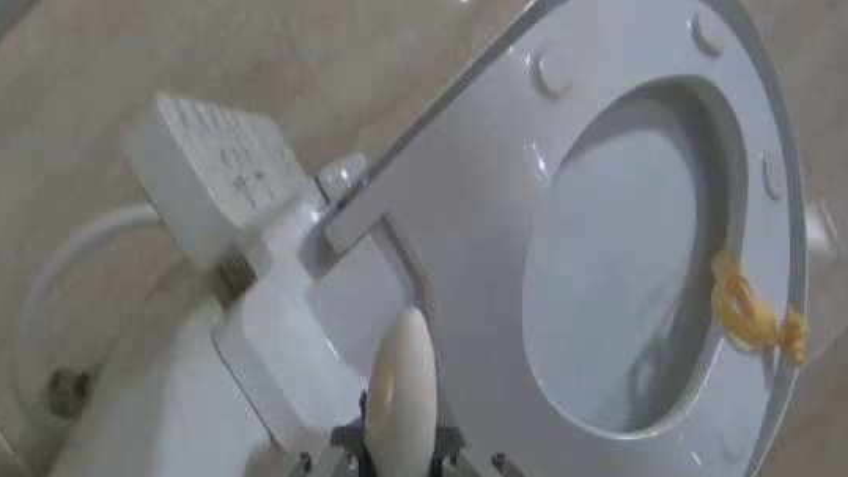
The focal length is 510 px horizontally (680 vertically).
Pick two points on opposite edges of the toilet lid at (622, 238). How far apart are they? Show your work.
Actual size ≈ 39.2 cm
Edge pixels: (465, 74), (784, 406)
Size in the image = √((784 - 465)² + (406 - 74)²) = 460 px
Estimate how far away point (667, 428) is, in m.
0.429
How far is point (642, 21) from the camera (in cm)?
45.9
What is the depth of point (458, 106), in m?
0.384
